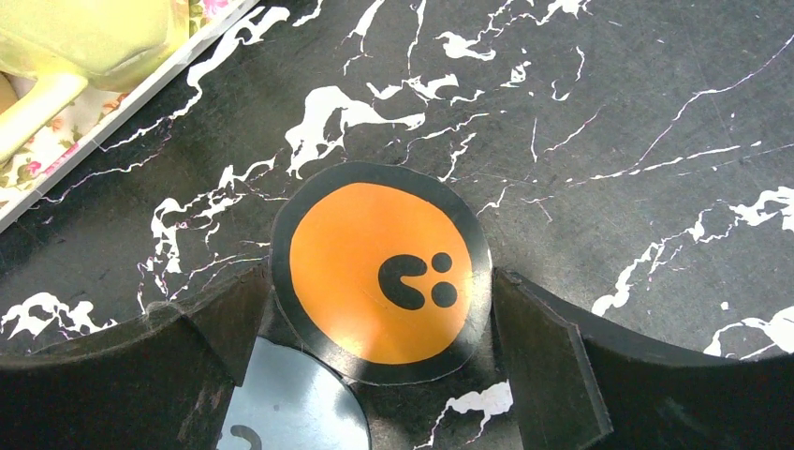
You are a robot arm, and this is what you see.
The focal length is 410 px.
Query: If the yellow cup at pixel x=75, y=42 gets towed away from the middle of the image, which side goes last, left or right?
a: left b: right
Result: b
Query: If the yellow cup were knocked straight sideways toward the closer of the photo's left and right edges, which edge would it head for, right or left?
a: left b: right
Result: a
